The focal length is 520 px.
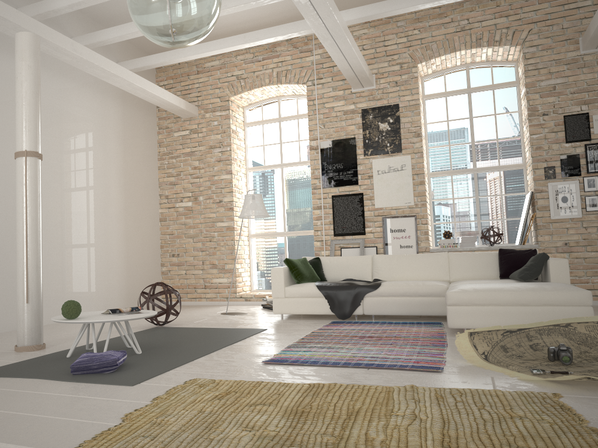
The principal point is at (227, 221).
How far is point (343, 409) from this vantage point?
263 cm

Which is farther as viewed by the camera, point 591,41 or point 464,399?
point 591,41

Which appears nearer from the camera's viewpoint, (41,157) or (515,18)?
(41,157)

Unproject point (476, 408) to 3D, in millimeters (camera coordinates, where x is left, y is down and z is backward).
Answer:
(-1234, 924, -2574)

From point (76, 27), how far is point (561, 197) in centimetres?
753

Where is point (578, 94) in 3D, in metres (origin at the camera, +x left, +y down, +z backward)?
(-4.87, -1.76, -7.22)

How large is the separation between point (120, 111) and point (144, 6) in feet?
21.8

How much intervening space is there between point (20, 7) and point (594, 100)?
25.9 feet

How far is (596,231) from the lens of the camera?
7.05 metres

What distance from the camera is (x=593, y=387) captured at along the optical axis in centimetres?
291

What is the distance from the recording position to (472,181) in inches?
329

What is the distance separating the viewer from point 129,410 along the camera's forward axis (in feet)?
9.11

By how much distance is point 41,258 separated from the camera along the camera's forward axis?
5074 millimetres

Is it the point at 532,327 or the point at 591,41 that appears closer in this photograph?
the point at 532,327

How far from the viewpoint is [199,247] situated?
31.3ft

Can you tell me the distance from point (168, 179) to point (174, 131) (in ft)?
3.01

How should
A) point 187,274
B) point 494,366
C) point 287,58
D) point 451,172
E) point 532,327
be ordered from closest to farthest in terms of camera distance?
1. point 494,366
2. point 532,327
3. point 451,172
4. point 287,58
5. point 187,274

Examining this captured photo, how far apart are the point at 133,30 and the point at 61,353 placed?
483 cm

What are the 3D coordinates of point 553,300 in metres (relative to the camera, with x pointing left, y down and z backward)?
(-2.82, 0.68, -4.50)

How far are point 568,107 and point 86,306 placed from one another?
24.6ft

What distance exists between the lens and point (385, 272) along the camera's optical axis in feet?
22.4

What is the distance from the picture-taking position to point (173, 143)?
9.90m

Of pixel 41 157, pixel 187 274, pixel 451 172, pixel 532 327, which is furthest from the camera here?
pixel 187 274
